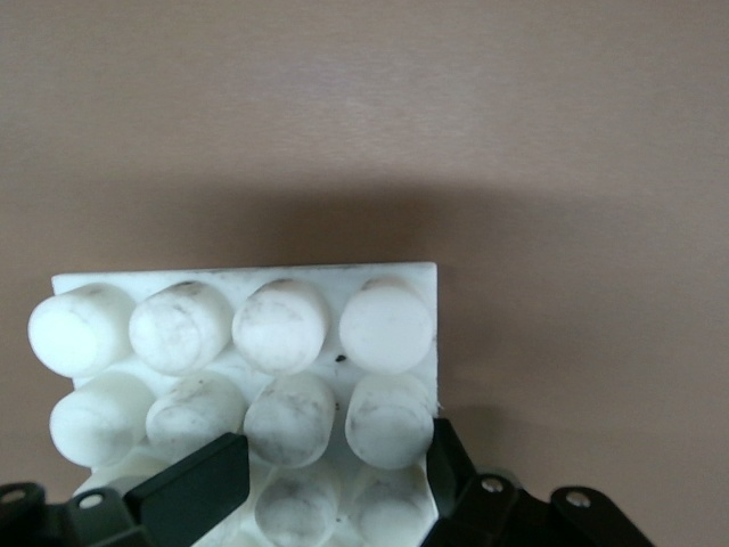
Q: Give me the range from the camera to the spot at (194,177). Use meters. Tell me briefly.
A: 0.143 m, roughly.
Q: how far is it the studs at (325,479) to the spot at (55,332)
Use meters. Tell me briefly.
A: Straight line: 0.099 m.
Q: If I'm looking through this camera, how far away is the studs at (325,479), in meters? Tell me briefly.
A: 0.153 m, roughly.
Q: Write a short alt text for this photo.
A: A white block covered in rounded pegs sits on a plain brown surface, with black gripper fingers at the bottom of the view.
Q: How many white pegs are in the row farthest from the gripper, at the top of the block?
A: There are four pegs in that row.
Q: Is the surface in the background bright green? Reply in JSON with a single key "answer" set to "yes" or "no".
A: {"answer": "no"}
